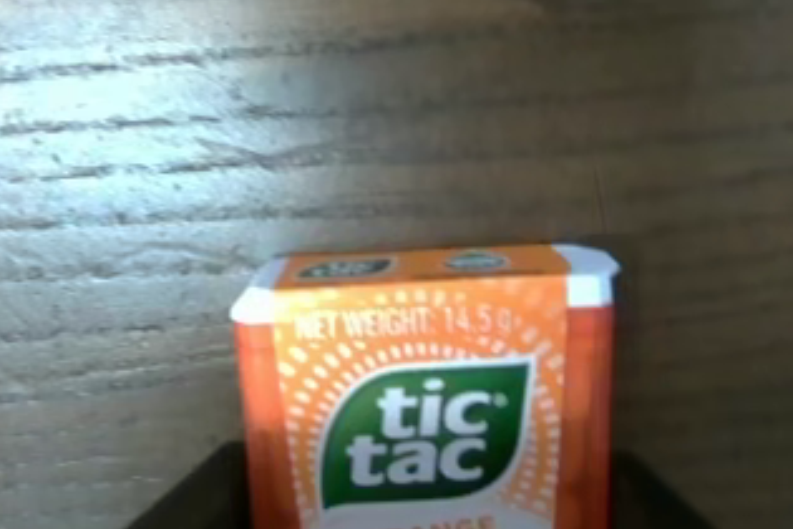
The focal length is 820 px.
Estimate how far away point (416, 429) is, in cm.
8.1
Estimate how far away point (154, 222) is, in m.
0.09
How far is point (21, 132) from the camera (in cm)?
9.2
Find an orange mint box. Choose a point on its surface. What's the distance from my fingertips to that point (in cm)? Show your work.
Where the fingertips would meet: pixel (415, 500), depth ≈ 9.6 cm
Orange mint box: pixel (426, 351), depth ≈ 8.0 cm
Ahead = object depth - fingertip depth = 8.0 - 9.6 = -1.6 cm
Right of the fingertips ≈ 0.1 cm
Down from the fingertips ≈ -2.1 cm
Total distance = √(ahead² + right² + down²) = √((-1.6)² + 0.1² + (-2.1)²) = 2.6 cm
